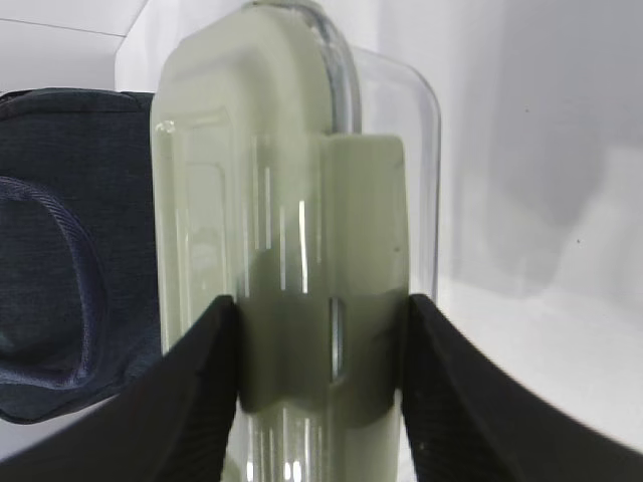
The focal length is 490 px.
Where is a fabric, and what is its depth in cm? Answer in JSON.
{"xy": [74, 146], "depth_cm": 30.3}
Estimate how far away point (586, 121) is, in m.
0.16
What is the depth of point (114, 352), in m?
0.33
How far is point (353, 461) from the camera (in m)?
0.10
